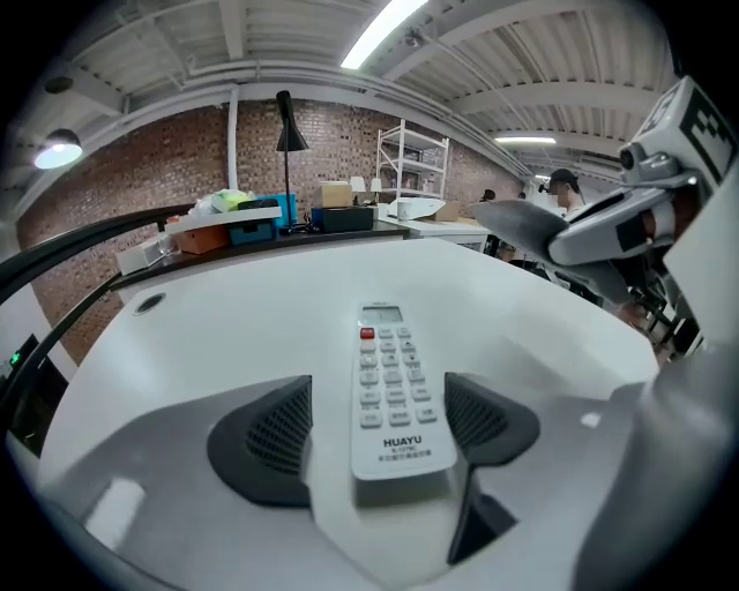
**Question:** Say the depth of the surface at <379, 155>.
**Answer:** About 230.6 centimeters.

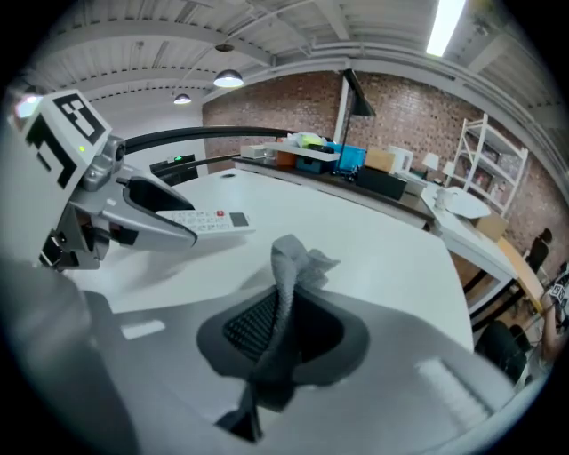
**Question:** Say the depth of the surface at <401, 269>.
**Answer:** About 16.7 centimeters.

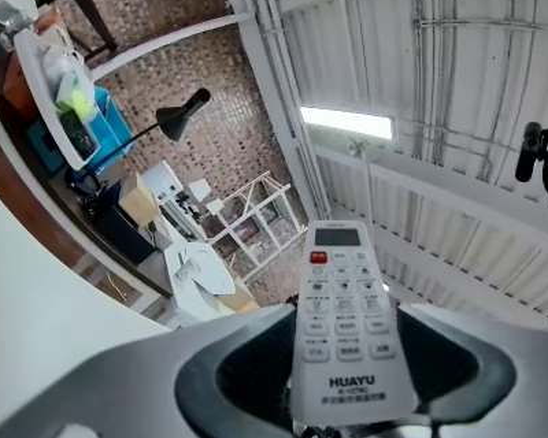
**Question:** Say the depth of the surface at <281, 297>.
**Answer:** About 486.6 centimeters.

